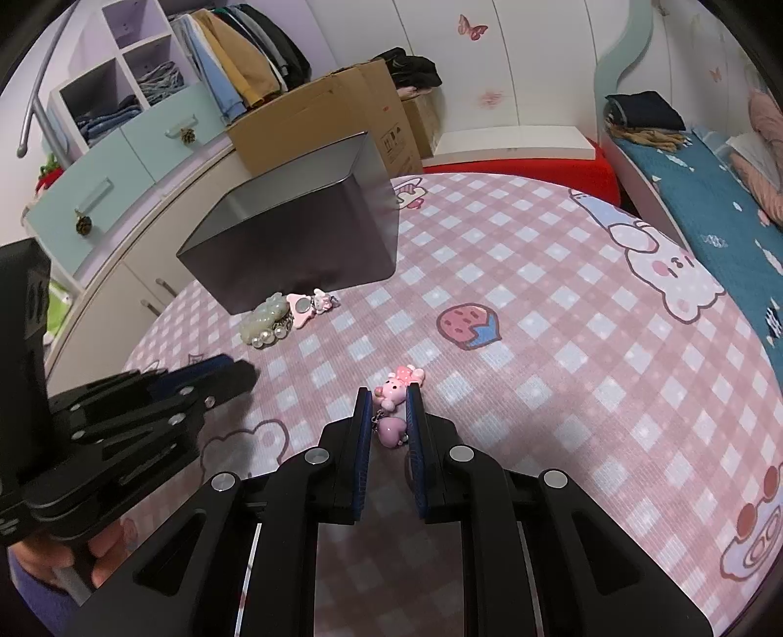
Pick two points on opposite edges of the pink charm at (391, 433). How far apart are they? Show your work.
Physical span ≈ 1.3 cm
Endpoints: (391, 416), (392, 448)
Span in pixels = sqrt((392 - 391)^2 + (448 - 416)^2) = 32 px
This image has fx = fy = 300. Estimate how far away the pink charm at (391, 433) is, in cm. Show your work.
Distance = focal length * physical span / span in pixels = 300 * 1.3 / 32 = 12.2 cm
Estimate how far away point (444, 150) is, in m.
1.054
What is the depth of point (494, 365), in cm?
12.7
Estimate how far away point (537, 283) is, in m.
0.145
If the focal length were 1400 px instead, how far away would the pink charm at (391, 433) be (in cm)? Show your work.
Distance = focal length * physical span / span in pixels = 1400 * 1.3 / 32 = 56.9 cm
